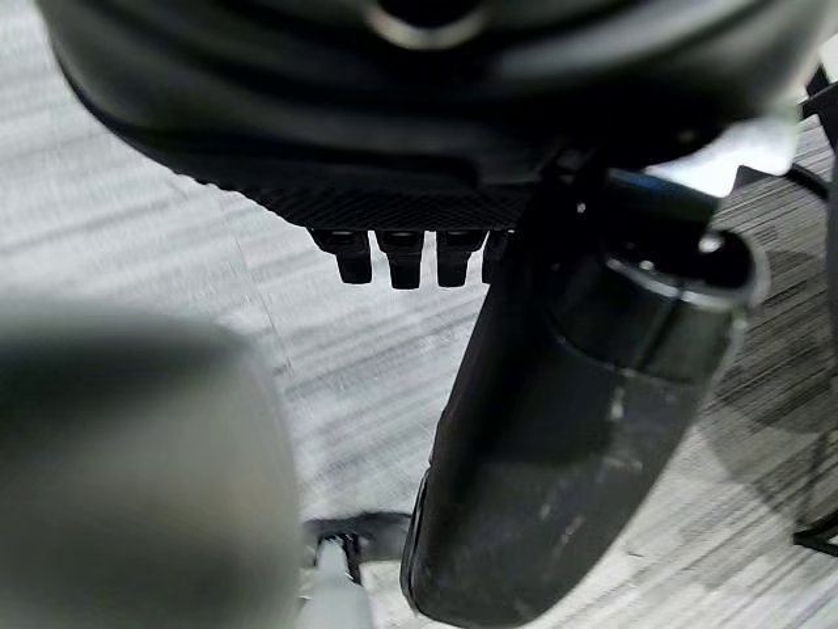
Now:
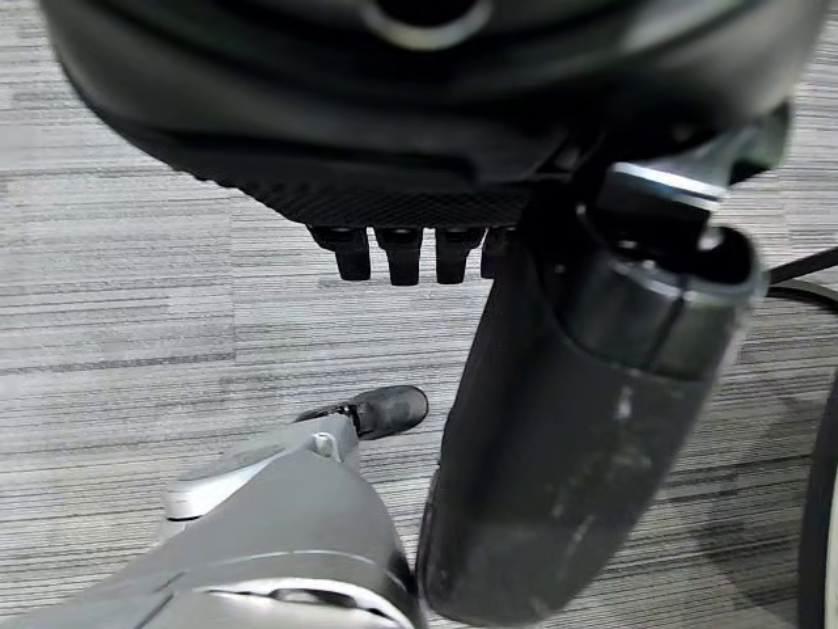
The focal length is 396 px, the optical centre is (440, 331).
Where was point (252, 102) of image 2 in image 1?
on the gripper
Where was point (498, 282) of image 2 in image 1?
on the gripper
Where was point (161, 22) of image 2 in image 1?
on the gripper
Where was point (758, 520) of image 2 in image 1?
[755, 360]
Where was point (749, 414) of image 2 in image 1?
hidden
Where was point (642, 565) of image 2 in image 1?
hidden
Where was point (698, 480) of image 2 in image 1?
hidden
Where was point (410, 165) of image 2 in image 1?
on the gripper
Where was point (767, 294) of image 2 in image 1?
hidden
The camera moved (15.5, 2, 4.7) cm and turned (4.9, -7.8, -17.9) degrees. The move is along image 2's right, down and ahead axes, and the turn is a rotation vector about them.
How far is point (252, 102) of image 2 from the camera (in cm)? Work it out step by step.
Match in image 1: it moves with the camera, so can't triangulate
Estimated depth ≈ 4.6 cm
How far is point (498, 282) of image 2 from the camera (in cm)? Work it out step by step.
Match in image 1: it moves with the camera, so can't triangulate
Estimated depth ≈ 6.0 cm
